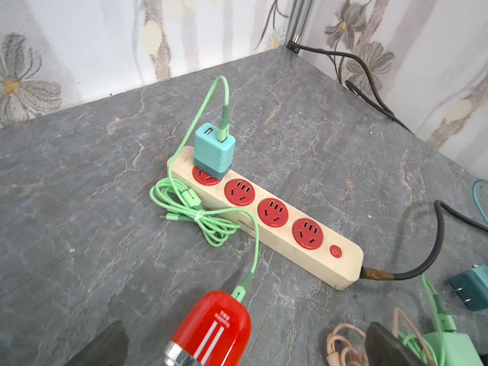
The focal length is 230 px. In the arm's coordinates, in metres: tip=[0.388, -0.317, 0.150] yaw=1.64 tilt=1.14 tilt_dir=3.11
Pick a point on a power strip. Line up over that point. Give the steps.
Power strip: at (345, 266)
Where the gripper would land: (219, 363)
Error right in the image: about 0.128 m
Error up in the image: about 0.084 m
Image right, in the arm's axes = (cos(yaw), sin(yaw)) = (cos(1.64), sin(1.64)) = (-0.069, 0.998)
Image up, in the arm's axes = (-sin(yaw), cos(yaw)) = (-0.998, -0.069)
Move = error right * image right + error up * image up = 0.128 * (-0.069, 0.998) + 0.084 * (-0.998, -0.069) = (-0.093, 0.122) m
New position = tip + move = (0.388, -0.317) + (-0.093, 0.122) = (0.295, -0.195) m
Distance to move = sqrt((-0.093)^2 + 0.122^2) = 0.153 m
Lined up before moving (within 0.02 m)? 0.153 >= 0.02, so no
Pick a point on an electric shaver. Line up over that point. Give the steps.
Electric shaver: at (211, 344)
Where the gripper would land: (219, 363)
Error right in the image: about -0.007 m
Error up in the image: about 0.012 m
Image right, in the arm's axes = (cos(yaw), sin(yaw)) = (cos(1.64), sin(1.64)) = (-0.069, 0.998)
Image up, in the arm's axes = (-sin(yaw), cos(yaw)) = (-0.998, -0.069)
Move = error right * image right + error up * image up = -0.007 * (-0.069, 0.998) + 0.012 * (-0.998, -0.069) = (-0.011, -0.008) m
New position = tip + move = (0.388, -0.317) + (-0.011, -0.008) = (0.377, -0.325) m
Distance to move = sqrt((-0.011)^2 + (-0.008)^2) = 0.014 m
Lined up before moving (within 0.02 m)? 0.014 < 0.02, so yes
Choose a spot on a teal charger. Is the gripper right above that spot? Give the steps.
Teal charger: at (213, 151)
Where the gripper would land: (219, 363)
Error right in the image: about -0.023 m
Error up in the image: about 0.171 m
Image right, in the arm's axes = (cos(yaw), sin(yaw)) = (cos(1.64), sin(1.64)) = (-0.069, 0.998)
Image up, in the arm's axes = (-sin(yaw), cos(yaw)) = (-0.998, -0.069)
Move = error right * image right + error up * image up = -0.023 * (-0.069, 0.998) + 0.171 * (-0.998, -0.069) = (-0.169, -0.035) m
New position = tip + move = (0.388, -0.317) + (-0.169, -0.035) = (0.219, -0.352) m
Distance to move = sqrt((-0.169)^2 + (-0.035)^2) = 0.173 m
Lined up (within 0.02 m)? 0.173 >= 0.02, so no
